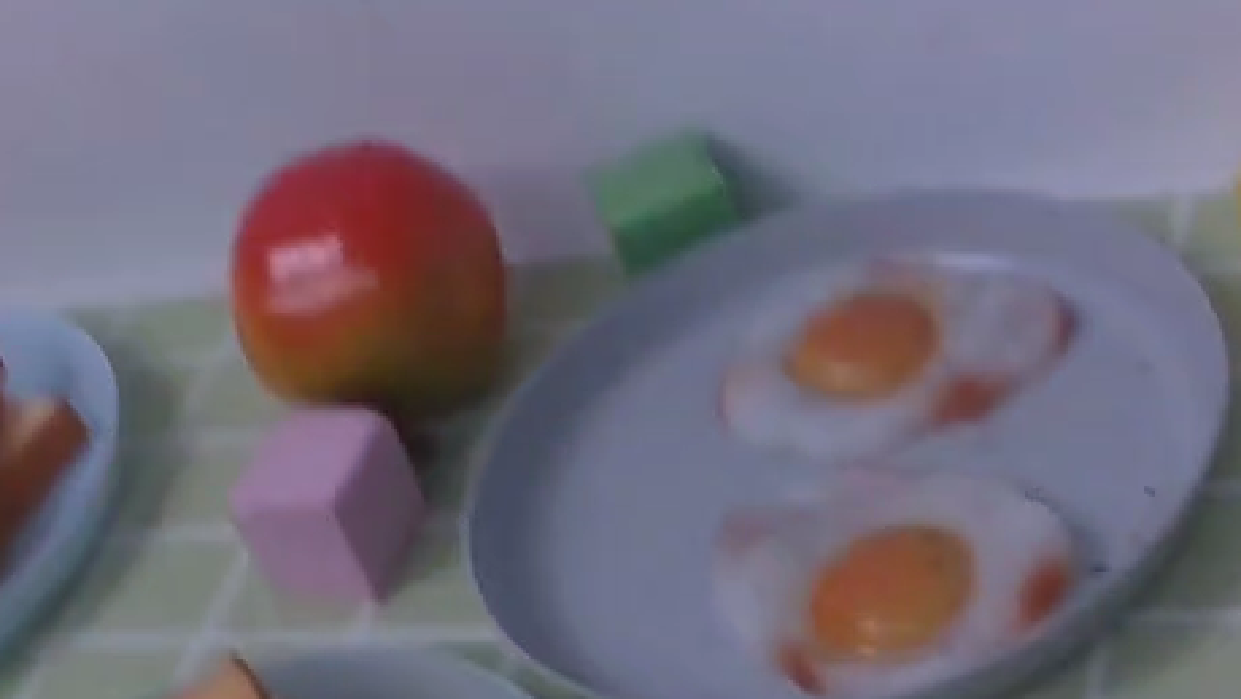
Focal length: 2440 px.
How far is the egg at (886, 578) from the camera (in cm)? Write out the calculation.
Actual size: about 7.8 cm
Opposite edges: (734, 632), (1058, 519)
Apparent size = sqrt((1058 - 734)^2 + (632 - 519)^2) = 343 px
Depth = focal length * actual size / apparent size = 2440 * 7.8 / 343 = 55.5 cm
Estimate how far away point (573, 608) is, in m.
0.60
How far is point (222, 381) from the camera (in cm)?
74.9
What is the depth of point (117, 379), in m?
0.74
